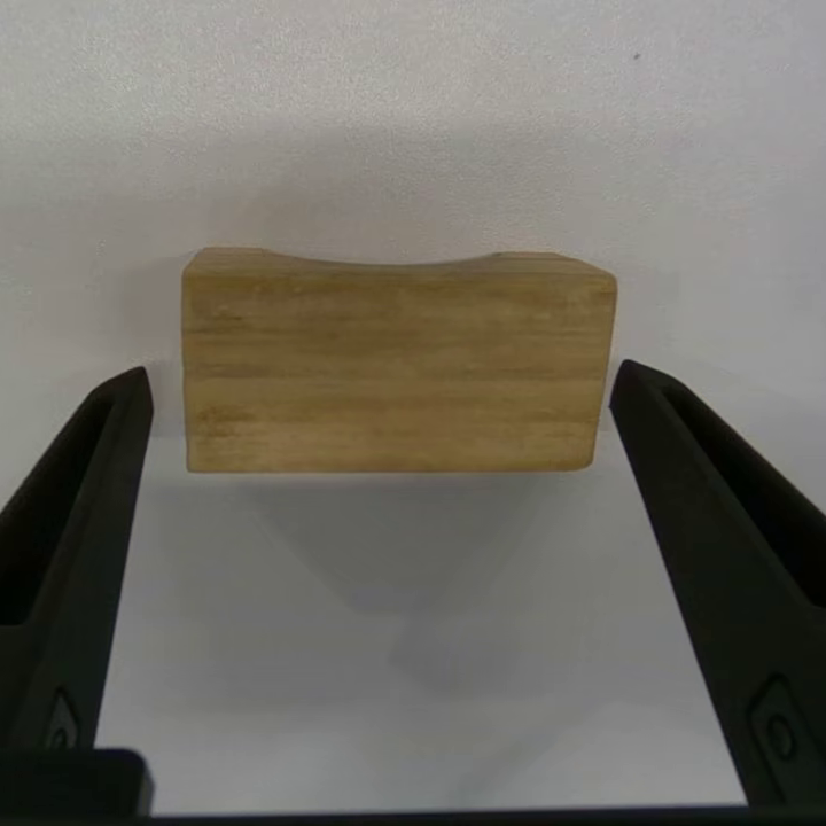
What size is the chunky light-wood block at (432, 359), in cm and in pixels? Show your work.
True span ≈ 5.8 cm
Endpoints: (184, 359), (607, 359)
Apparent span = 607 - 184 = 423 px
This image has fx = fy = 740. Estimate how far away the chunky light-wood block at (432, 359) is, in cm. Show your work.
Depth = focal length × true span / apparent span = 740 × 5.8 / 423 = 10.1 cm
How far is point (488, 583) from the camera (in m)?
0.143
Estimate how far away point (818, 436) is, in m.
0.135
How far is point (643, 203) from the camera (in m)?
0.121
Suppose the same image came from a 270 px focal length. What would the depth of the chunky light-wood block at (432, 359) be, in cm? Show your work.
Depth = focal length × true span / apparent span = 270 × 5.8 / 423 = 3.7 cm
